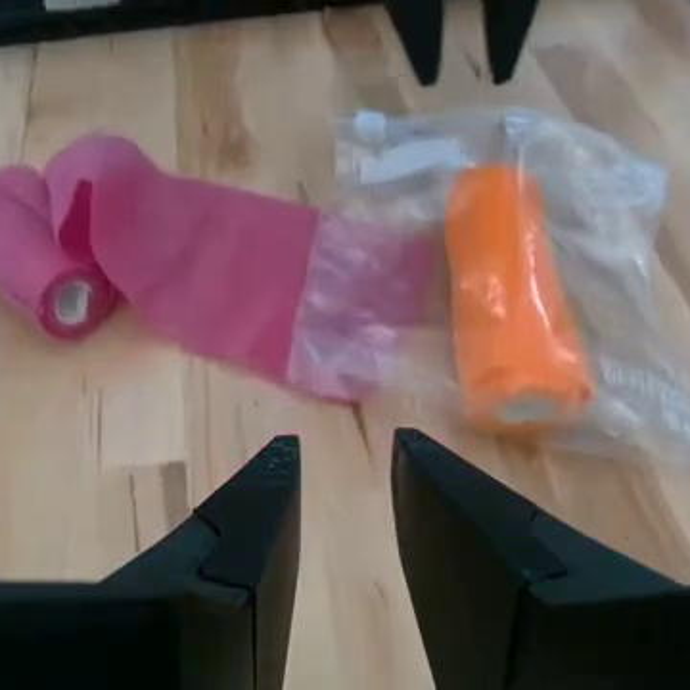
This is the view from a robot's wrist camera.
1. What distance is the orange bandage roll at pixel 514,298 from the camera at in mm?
229 mm
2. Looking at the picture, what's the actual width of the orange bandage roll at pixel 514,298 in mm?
41 mm
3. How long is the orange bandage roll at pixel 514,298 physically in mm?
109 mm
